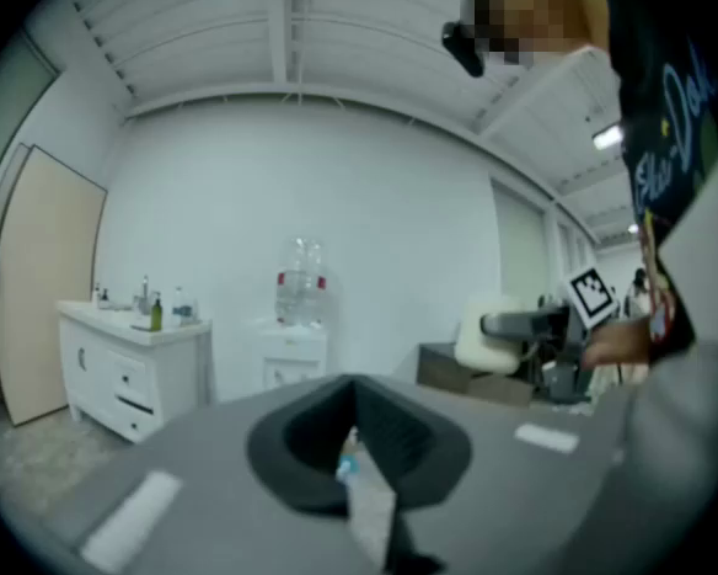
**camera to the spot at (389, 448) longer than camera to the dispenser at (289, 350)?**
nope

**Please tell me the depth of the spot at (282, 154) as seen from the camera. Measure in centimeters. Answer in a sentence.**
Seen from the camera, the spot at (282, 154) lies at a depth of 118.2 centimeters.

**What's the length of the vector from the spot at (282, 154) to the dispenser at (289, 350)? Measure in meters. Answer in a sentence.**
From the spot at (282, 154) to the dispenser at (289, 350) it is 1.402 meters.

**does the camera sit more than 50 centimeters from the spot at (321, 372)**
yep

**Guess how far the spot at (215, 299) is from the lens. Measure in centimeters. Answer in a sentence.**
The spot at (215, 299) has a depth from the camera of 98.9 centimeters.

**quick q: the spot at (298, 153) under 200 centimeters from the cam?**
yep

